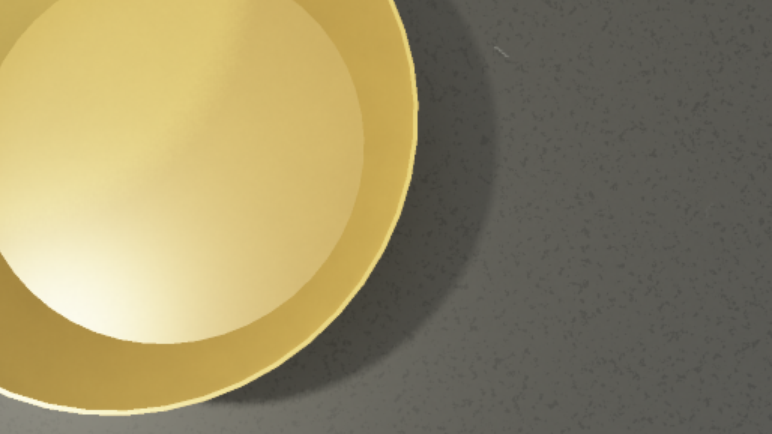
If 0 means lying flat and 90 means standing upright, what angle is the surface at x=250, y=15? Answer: 0°.
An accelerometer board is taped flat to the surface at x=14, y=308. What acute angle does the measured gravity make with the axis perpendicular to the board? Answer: 68°.
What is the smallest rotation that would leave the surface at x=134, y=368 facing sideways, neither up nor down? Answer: 21°.
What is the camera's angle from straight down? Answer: 6°.
